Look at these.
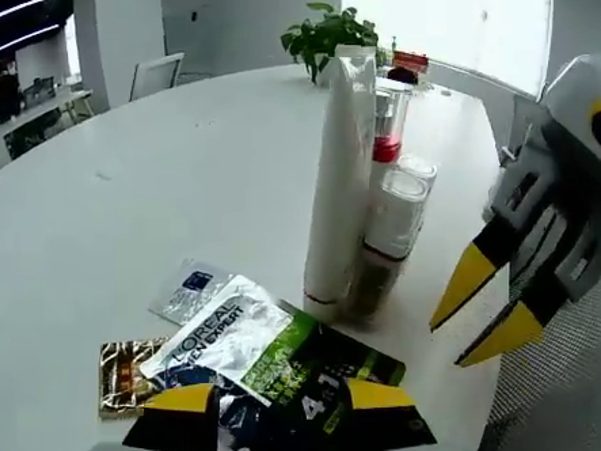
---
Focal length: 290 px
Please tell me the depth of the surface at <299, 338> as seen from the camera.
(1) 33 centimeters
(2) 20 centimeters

2

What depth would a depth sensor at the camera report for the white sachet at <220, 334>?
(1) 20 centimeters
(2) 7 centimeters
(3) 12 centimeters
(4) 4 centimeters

1

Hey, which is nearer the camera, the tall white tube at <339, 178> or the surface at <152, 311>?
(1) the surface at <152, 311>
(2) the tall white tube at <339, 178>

2

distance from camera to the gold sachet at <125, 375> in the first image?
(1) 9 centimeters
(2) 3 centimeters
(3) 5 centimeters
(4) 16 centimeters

4

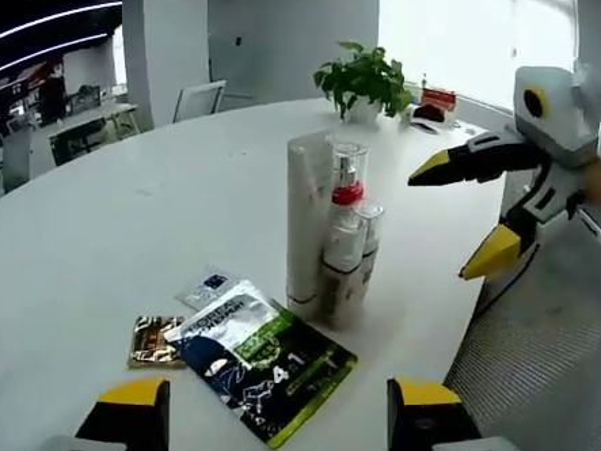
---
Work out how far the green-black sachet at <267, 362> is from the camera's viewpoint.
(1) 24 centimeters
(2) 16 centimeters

1

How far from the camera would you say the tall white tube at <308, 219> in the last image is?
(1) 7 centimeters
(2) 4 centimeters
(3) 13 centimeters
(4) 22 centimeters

4

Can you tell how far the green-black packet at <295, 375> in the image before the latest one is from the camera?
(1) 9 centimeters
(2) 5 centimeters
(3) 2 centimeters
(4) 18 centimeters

4

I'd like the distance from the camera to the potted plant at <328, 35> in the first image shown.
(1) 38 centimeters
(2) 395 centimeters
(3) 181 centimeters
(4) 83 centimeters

4

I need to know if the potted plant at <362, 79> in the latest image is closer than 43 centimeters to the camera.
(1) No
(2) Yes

1

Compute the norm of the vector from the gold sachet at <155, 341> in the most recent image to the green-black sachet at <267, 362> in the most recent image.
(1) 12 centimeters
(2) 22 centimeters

1

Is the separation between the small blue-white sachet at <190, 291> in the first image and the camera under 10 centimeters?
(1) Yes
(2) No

2

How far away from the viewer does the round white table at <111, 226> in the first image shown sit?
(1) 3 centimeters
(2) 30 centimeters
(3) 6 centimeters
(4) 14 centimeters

2

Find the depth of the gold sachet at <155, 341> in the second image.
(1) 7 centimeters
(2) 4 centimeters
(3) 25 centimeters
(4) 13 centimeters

3

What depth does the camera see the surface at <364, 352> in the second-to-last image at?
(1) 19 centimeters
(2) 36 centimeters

1

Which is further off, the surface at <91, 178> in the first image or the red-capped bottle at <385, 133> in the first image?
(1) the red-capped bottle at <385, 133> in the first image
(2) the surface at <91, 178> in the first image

2

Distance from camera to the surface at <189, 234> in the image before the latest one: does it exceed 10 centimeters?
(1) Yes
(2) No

1

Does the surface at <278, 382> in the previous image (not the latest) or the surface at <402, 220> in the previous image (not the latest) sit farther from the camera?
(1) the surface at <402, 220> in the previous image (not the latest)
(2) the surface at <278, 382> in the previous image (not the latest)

2

